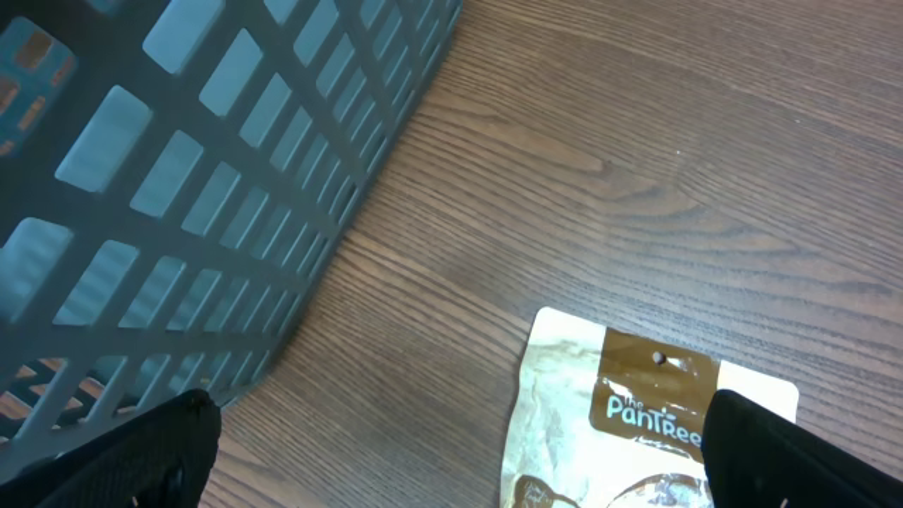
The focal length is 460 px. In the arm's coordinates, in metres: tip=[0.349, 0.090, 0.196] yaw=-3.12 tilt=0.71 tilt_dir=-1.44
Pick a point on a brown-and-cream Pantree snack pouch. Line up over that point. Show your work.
Brown-and-cream Pantree snack pouch: at (618, 388)
Where the gripper would land: (482, 388)
Gap right in the picture ~ 0.080 m
Gap up in the picture ~ 0.000 m
Picture right, in the arm's axes = (cos(yaw), sin(yaw)) = (cos(-3.12), sin(-3.12)) = (-1.000, -0.022)
Picture up, in the arm's axes = (-sin(yaw), cos(yaw)) = (0.022, -1.000)
Move = gap right * picture right + gap up * picture up = 0.080 * (-1.000, -0.022) + 0.000 * (0.022, -1.000) = (-0.080, -0.002) m
New position = tip + move = (0.349, 0.090) + (-0.080, -0.002) = (0.269, 0.088) m
Distance to move = sqrt((-0.080)**2 + (-0.002)**2) = 0.080 m
Lined up before moving (within 0.02 m)? 0.080 >= 0.02, so no
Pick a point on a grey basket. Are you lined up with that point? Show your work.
Grey basket: at (205, 115)
Where the gripper would land: (482, 388)
Gap right in the picture ~ -0.077 m
Gap up in the picture ~ 0.085 m
Picture right, in the arm's axes = (cos(yaw), sin(yaw)) = (cos(-3.12), sin(-3.12)) = (-1.000, -0.022)
Picture up, in the arm's axes = (-sin(yaw), cos(yaw)) = (0.022, -1.000)
Move = gap right * picture right + gap up * picture up = -0.077 * (-1.000, -0.022) + 0.085 * (0.022, -1.000) = (0.079, -0.083) m
New position = tip + move = (0.349, 0.090) + (0.079, -0.083) = (0.428, 0.007) m
Distance to move = sqrt(0.079**2 + (-0.083)**2) = 0.115 m
Lined up (within 0.02 m)? 0.115 >= 0.02, so no
